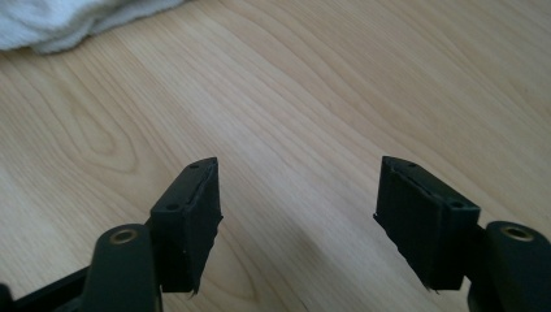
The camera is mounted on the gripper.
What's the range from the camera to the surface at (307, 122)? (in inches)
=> About 6.3 in.
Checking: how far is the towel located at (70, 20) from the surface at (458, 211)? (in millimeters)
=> About 193 mm.
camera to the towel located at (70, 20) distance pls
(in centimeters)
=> About 14.9 cm.
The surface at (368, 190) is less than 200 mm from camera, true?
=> Yes.
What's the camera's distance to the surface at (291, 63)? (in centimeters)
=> About 17.6 cm.
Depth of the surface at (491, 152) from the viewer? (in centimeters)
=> About 17.8 cm.
